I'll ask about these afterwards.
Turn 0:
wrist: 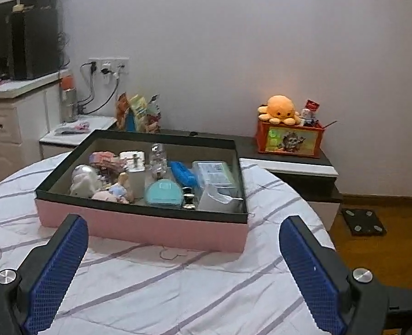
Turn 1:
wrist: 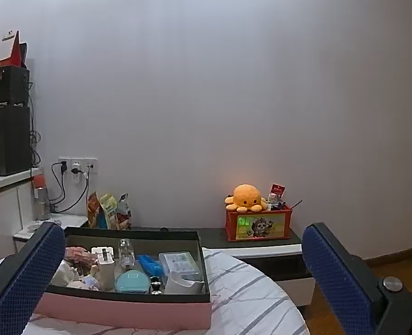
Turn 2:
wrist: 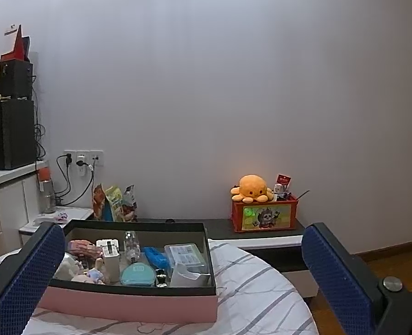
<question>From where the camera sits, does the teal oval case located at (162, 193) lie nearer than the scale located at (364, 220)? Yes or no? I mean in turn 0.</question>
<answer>Yes</answer>
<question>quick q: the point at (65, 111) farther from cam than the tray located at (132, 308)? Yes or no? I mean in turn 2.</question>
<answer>Yes</answer>
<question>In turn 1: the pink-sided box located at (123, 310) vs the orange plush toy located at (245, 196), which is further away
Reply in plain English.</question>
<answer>That would be the orange plush toy.</answer>
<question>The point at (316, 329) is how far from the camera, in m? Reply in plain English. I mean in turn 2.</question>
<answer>0.32 metres from the camera.</answer>
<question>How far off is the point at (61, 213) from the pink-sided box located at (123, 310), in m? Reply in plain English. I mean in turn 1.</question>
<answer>Close to 1.43 metres.</answer>
